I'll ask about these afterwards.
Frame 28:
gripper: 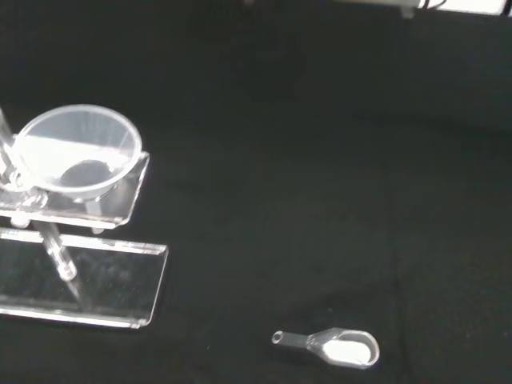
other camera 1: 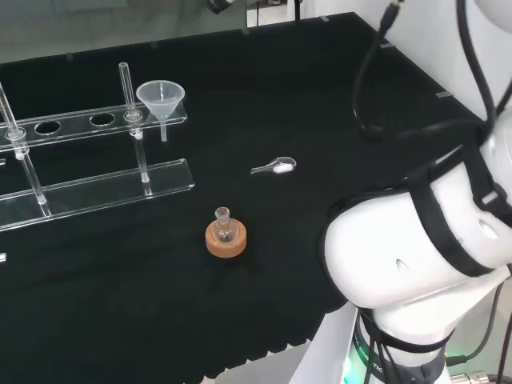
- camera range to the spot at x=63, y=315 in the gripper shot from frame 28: 50.7 cm.
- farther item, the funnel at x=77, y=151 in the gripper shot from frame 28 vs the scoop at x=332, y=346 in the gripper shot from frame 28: The scoop.
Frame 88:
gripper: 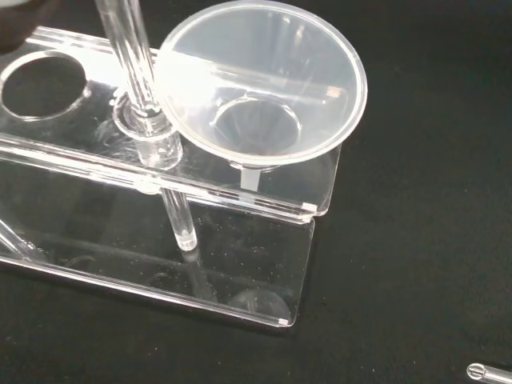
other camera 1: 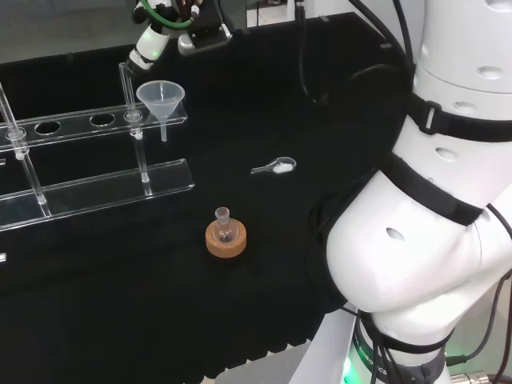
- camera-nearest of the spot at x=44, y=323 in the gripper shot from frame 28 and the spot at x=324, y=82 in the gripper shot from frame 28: The spot at x=44, y=323 in the gripper shot from frame 28.
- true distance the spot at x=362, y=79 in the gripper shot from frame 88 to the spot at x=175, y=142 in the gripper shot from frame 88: 9.4 cm.
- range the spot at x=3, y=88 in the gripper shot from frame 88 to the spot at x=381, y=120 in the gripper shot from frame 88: 32.9 cm.
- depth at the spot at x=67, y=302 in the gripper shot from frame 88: 38.0 cm.
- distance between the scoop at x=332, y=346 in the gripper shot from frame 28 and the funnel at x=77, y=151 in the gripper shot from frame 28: 30.4 cm.
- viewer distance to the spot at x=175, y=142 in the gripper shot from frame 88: 24.1 cm.
